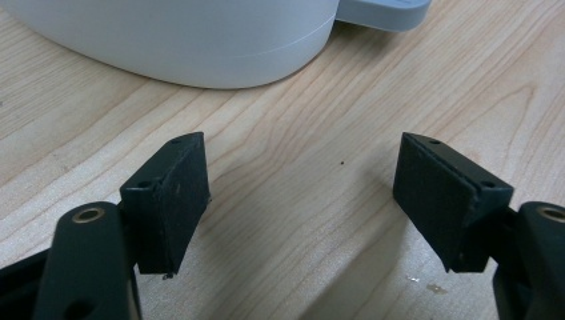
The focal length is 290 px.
depth to the point at (276, 222) = 4 inches
the point at (147, 251)/the point at (191, 75) farther from lens = The point at (191, 75)
the point at (563, 126) or the point at (243, 36) in front = The point at (243, 36)
the point at (161, 124) z-depth = 5 inches
estimated 3D distance, the point at (563, 126) to the point at (276, 222) = 5 inches
distance between the point at (147, 251) and the point at (243, 36) = 3 inches
